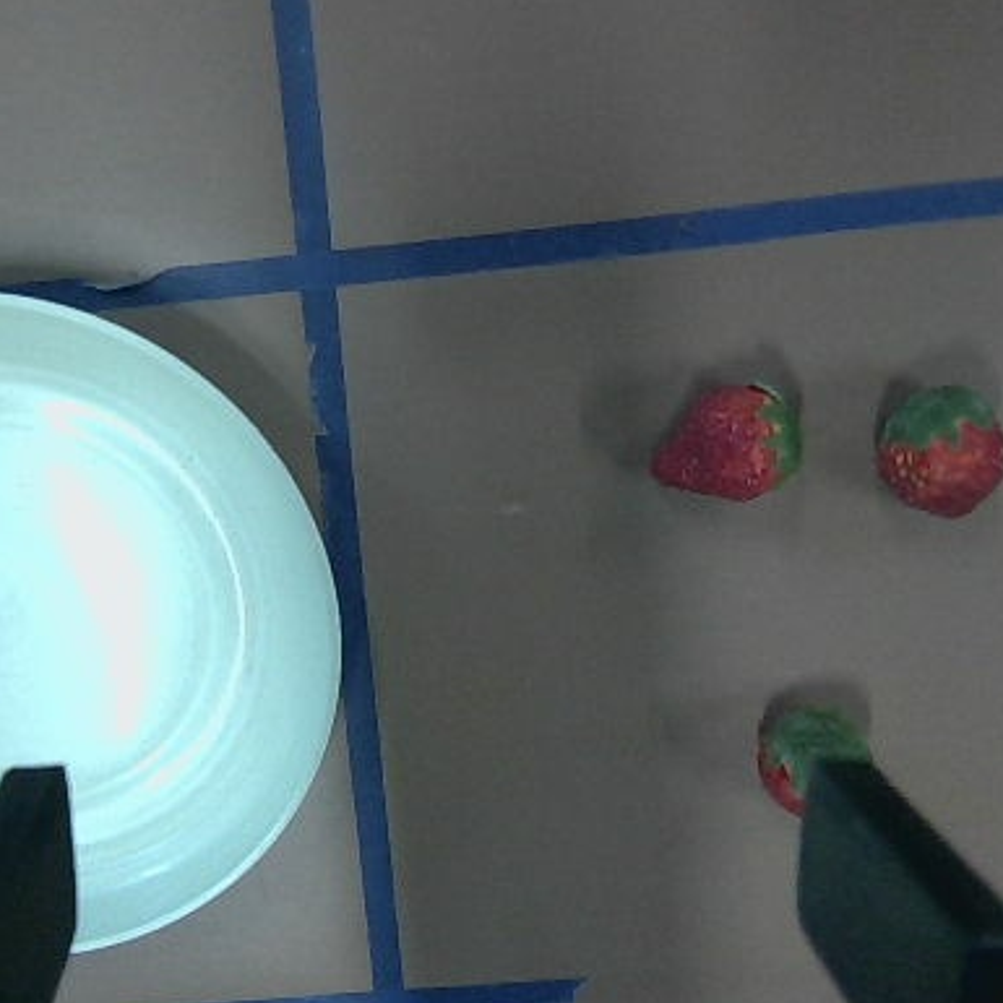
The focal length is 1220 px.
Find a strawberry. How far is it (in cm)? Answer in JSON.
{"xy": [941, 457], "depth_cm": 31.5}
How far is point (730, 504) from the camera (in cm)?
34.8
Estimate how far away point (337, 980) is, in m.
0.396
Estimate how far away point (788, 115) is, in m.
0.318
